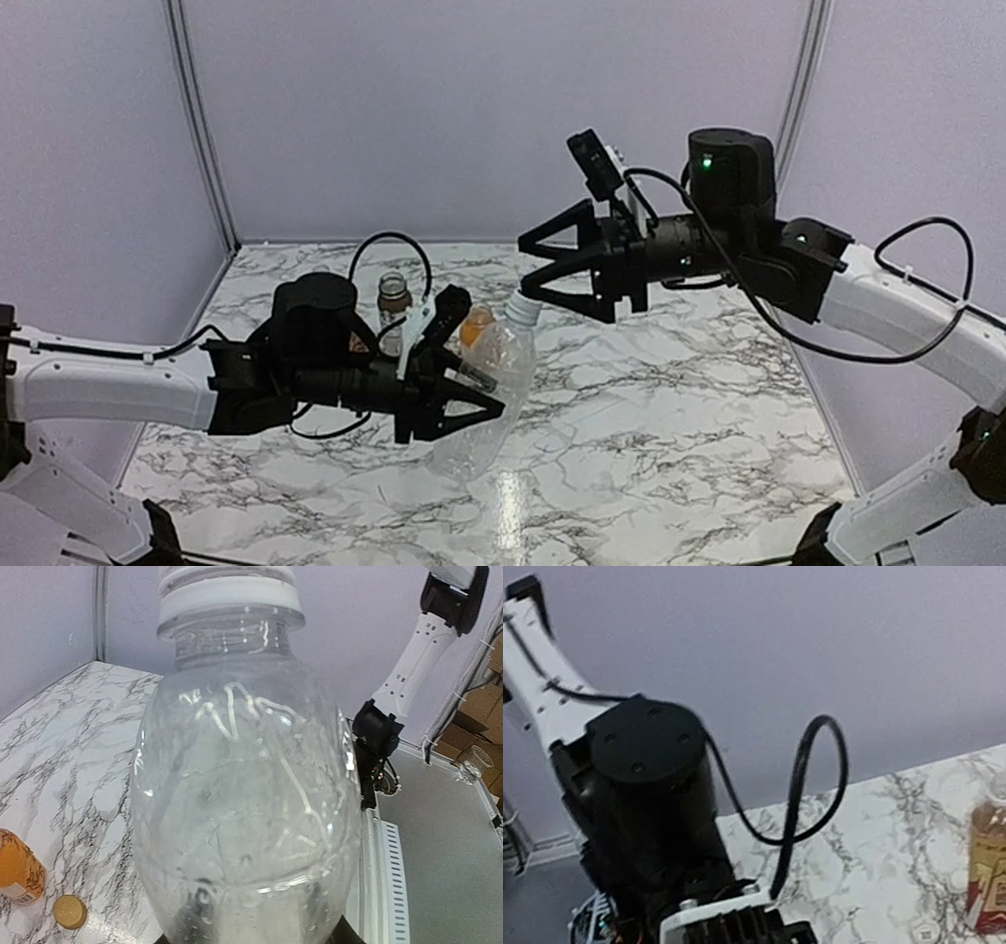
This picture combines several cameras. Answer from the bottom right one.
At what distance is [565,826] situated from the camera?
2.714ft

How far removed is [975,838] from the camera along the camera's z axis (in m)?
0.434

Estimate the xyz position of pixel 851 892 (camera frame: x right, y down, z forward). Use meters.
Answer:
(0.118, 0.165, 0.583)

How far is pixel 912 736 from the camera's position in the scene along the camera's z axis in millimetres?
809

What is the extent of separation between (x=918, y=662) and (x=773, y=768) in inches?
11.30

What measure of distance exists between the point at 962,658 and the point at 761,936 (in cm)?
71.0

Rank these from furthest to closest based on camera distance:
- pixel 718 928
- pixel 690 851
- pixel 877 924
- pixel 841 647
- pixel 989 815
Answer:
1. pixel 841 647
2. pixel 877 924
3. pixel 989 815
4. pixel 690 851
5. pixel 718 928

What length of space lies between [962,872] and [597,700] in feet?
1.513

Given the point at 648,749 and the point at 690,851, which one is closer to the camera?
the point at 648,749

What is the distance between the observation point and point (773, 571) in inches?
25.98

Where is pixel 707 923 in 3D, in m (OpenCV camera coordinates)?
(-0.016, 0.057, 0.165)

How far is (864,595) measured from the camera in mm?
689

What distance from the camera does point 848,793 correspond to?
0.756 metres

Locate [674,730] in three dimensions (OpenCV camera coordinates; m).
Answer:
(-0.039, -0.012, 0.242)

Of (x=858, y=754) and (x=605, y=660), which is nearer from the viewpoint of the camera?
(x=605, y=660)

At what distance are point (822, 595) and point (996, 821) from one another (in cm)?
40.9

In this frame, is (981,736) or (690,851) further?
(981,736)

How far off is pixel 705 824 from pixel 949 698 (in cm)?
64.2

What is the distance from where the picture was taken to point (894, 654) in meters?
0.736

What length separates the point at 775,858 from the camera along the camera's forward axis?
2.207 ft

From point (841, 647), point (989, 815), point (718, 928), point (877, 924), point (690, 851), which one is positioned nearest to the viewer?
point (718, 928)

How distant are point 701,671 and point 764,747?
6.29 inches

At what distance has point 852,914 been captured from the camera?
556 mm
